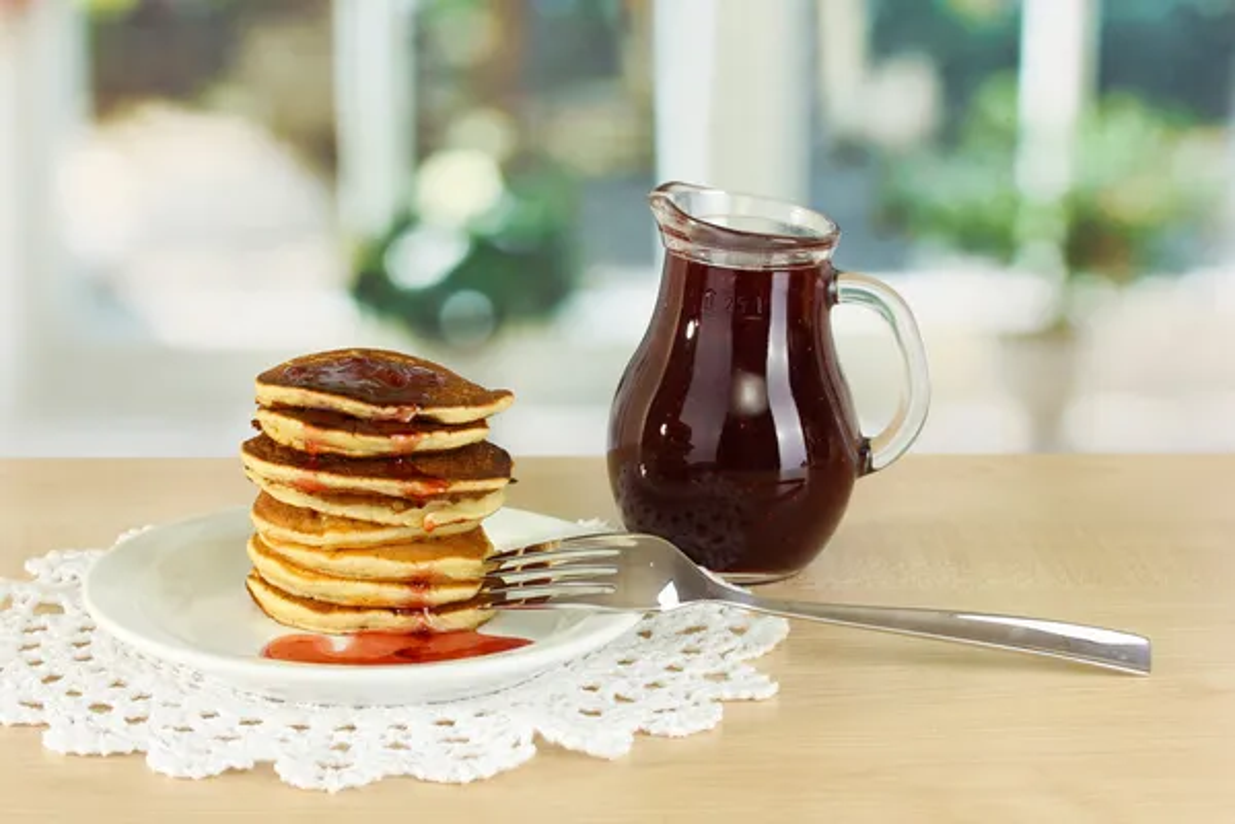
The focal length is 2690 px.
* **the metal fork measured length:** 19 centimetres
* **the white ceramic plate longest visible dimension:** 16 centimetres
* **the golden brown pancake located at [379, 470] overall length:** 8 centimetres
